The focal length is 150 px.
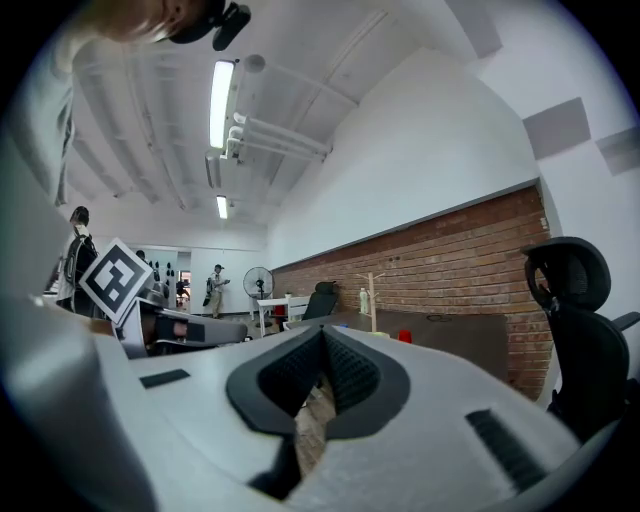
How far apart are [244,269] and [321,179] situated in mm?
4092

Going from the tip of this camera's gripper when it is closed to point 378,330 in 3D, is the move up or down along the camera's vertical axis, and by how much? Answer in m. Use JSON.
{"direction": "down", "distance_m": 0.411}

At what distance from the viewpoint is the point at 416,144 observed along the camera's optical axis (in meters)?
0.88

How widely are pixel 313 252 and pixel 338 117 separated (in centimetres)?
197.0

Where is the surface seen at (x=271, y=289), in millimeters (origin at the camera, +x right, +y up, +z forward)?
(-1692, -1294, 4823)

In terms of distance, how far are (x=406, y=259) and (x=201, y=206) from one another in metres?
5.65

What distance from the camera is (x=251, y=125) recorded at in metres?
1.47

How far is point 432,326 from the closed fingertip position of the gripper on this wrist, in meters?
0.93

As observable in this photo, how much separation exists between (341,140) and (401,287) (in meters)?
1.87

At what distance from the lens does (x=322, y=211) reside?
203.5cm

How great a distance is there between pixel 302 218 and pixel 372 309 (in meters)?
2.17

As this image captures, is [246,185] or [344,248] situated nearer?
[344,248]

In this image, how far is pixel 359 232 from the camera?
4.647 feet

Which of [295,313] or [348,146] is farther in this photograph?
[295,313]

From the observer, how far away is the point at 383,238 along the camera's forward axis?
1.33m

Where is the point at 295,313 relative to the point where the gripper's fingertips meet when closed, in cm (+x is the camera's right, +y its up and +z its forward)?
(-35.0, -79.1, 182.1)

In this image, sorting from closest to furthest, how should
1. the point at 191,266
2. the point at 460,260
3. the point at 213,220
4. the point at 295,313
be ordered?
the point at 460,260, the point at 295,313, the point at 191,266, the point at 213,220

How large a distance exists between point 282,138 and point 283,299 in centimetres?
239.8

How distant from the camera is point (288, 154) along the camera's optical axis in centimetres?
186.0

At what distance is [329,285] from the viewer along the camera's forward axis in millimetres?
1784

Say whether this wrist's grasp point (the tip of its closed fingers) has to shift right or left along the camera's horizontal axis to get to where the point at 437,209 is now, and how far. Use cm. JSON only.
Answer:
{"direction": "right", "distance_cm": 73.9}

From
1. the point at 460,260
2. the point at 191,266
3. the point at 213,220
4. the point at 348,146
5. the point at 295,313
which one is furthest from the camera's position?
the point at 213,220

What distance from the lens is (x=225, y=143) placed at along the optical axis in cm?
160.5

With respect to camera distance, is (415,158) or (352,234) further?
(352,234)

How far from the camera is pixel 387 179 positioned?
3.724 feet

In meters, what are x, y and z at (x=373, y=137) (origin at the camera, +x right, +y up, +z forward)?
(0.509, 1.124, 1.243)

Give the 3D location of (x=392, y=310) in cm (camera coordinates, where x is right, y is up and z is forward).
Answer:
(61.5, -52.0, 119.5)
